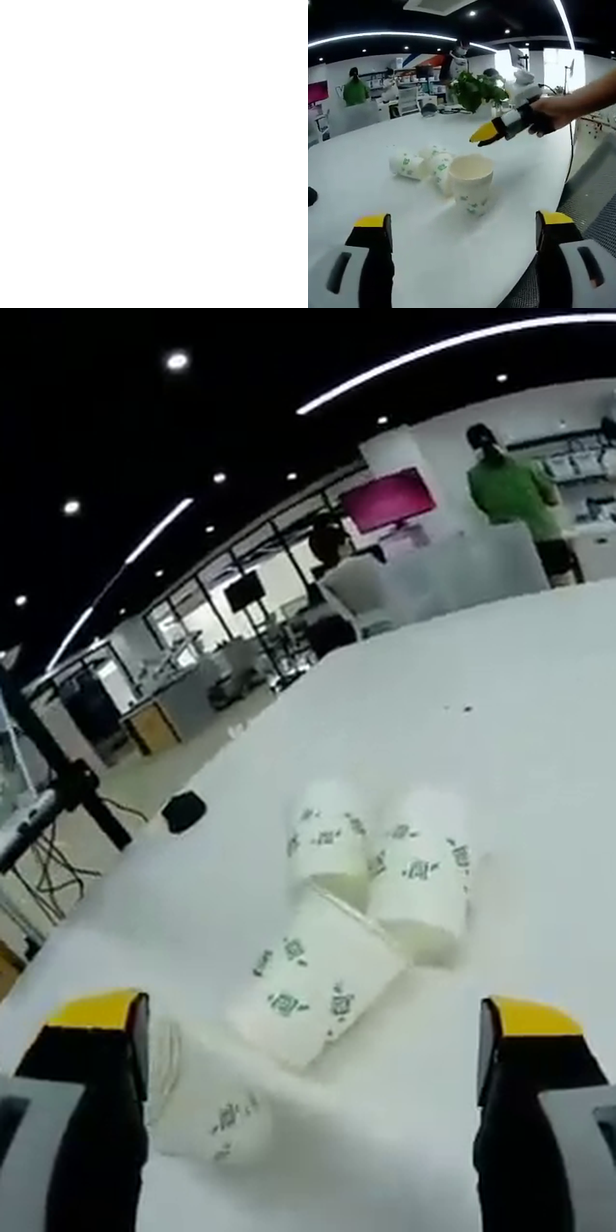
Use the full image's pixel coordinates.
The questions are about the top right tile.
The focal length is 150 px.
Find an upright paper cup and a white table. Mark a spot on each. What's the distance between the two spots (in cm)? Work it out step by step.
Upright paper cup: pixel (471, 183), depth ≈ 20.8 cm
White table: pixel (530, 180), depth ≈ 34.0 cm
Offset across the image ≈ 15.9 cm
Depth offset = 34.0 − 20.8 = 13.2 cm
Distance = √(offset across the image² + depth offset²) = √(15.9² + 13.2²) = 20.7 cm
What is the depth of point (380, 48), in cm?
370.3
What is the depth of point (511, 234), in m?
0.209
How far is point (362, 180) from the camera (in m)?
0.359
